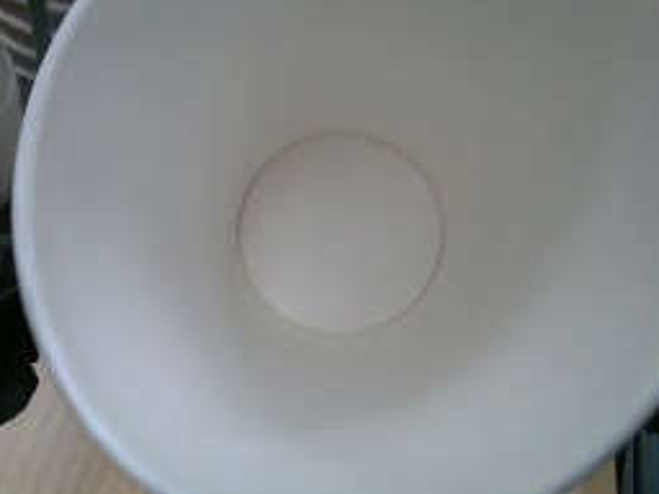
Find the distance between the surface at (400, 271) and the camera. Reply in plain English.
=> 5.3 inches or so.
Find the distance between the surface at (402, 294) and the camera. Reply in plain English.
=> 5.3 inches or so.
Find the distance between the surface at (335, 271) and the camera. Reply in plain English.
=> 5.3 inches or so.
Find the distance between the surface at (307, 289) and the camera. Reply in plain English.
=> 5.4 inches or so.
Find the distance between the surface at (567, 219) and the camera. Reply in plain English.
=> 3.5 inches or so.
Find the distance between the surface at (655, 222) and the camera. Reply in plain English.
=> 3.0 inches or so.
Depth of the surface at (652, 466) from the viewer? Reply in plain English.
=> Its depth is about 9.7 inches.
